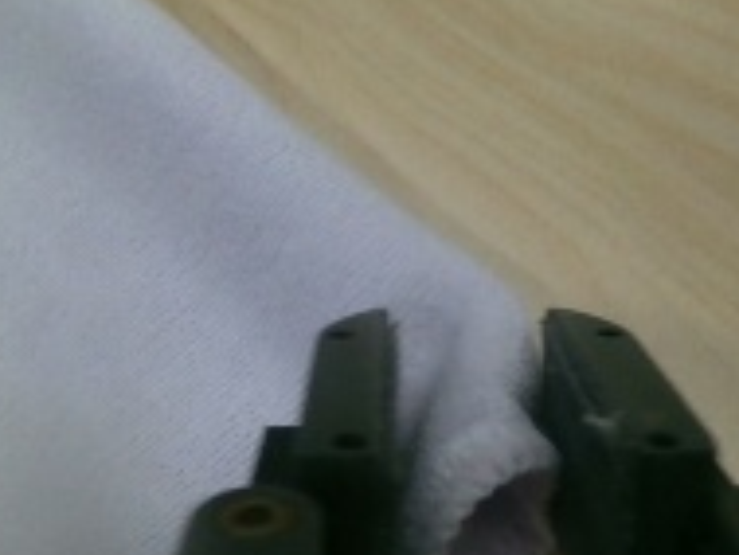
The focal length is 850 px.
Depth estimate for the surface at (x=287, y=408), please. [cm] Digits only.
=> 11.0
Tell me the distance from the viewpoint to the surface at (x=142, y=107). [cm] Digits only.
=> 14.9
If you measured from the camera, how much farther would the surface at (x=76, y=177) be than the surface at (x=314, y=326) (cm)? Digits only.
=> 3.7
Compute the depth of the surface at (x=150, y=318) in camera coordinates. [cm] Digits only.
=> 12.8
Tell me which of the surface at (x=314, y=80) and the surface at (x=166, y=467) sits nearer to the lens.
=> surface at (x=166, y=467)
